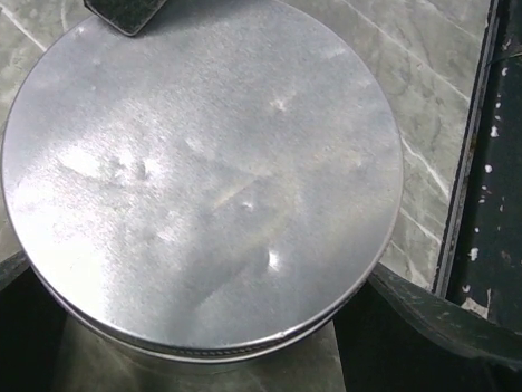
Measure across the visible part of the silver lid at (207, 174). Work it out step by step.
Real size ≈ 7.8 cm
Edge pixels: (18, 235), (392, 116)
Size in the image = sqrt((392 - 18)^2 + (235 - 116)^2) = 392 px
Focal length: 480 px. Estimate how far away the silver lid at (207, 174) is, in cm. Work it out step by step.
Depth = focal length * real size / size in the image = 480 * 7.8 / 392 = 9.6 cm
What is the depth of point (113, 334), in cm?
8.7
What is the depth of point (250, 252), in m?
0.089
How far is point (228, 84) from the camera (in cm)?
10.3
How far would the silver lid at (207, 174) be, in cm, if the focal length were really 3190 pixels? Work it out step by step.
Depth = focal length * real size / size in the image = 3190 * 7.8 / 392 = 63.5 cm
